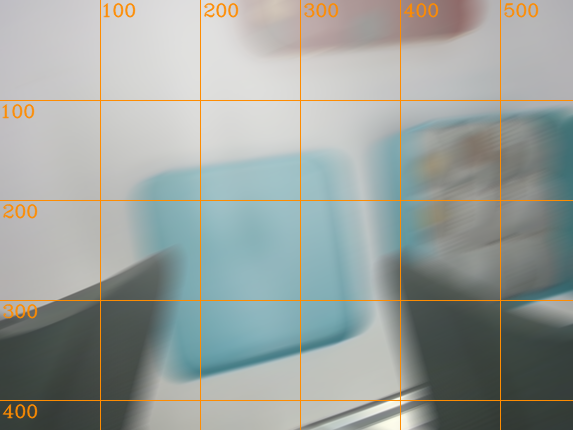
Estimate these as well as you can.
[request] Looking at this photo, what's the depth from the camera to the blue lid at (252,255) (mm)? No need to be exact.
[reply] It's roughly 329 mm from the lens.
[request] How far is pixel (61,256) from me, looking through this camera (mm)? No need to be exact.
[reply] Maybe 290 mm.
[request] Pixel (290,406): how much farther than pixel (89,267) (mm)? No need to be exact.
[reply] Around 48 mm deeper.
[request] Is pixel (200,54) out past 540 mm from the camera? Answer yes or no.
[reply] no
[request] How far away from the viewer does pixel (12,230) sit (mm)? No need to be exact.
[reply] Estimated at 281 mm.
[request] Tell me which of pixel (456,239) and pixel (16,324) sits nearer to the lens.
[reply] pixel (16,324)
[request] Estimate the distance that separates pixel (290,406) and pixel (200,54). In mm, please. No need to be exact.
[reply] The distance is about 342 mm.
